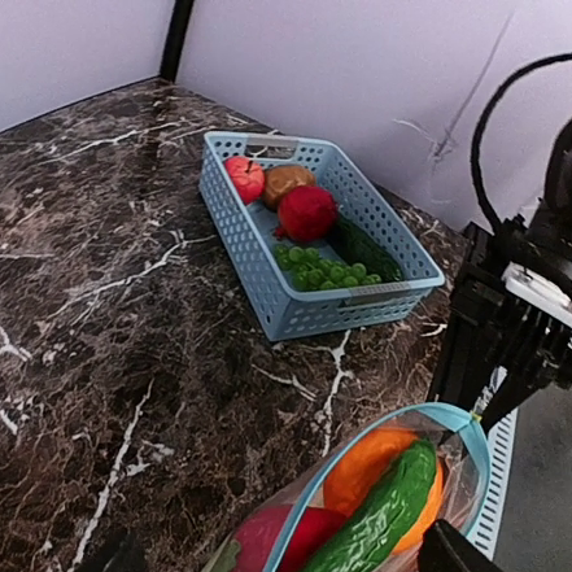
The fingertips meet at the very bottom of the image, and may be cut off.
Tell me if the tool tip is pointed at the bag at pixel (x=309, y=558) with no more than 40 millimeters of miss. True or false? false
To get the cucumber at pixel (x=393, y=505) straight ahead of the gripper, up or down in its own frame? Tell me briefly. You'd move down.
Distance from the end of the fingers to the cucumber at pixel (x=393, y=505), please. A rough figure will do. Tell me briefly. That's about 121 millimeters.
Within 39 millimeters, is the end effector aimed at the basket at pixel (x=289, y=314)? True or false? false
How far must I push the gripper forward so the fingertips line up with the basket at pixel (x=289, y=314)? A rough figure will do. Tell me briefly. Roughly 317 millimeters.
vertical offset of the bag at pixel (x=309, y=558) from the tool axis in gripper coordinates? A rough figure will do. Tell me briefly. Move 84 millimeters down.
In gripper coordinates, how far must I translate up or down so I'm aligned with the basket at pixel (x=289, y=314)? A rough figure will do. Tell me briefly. It's 83 millimeters down in the gripper's frame.
